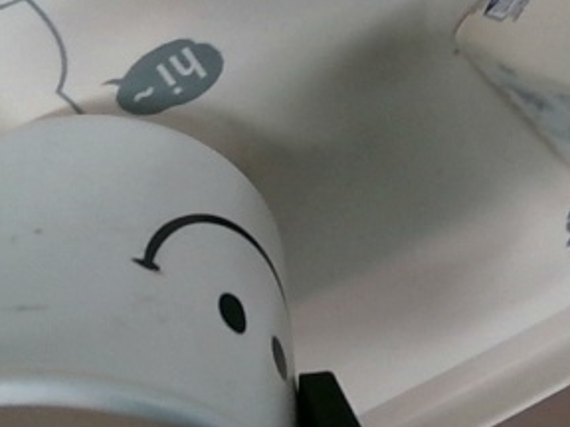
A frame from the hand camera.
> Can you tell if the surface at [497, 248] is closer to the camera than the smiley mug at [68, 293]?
no
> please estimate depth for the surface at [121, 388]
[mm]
About 113mm.
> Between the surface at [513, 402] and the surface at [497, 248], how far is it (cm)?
Around 5.2cm.
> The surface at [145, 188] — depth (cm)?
Maybe 15.4cm.
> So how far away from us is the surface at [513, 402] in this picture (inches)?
That's 9.7in.
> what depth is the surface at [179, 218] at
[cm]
That's 15.1cm.
